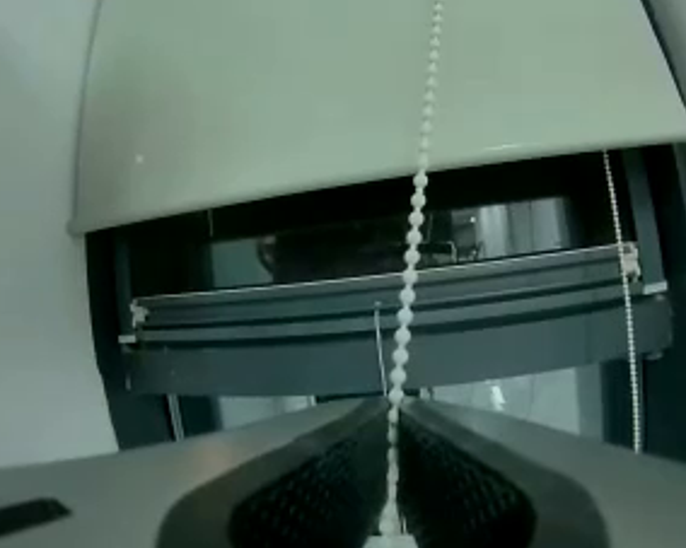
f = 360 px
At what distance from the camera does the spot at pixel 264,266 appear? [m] 0.480 m
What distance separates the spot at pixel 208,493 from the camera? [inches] 2.4 in
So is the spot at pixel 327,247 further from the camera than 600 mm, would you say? no
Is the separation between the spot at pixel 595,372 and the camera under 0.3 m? no
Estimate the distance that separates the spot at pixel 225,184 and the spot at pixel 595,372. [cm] 68.5 cm
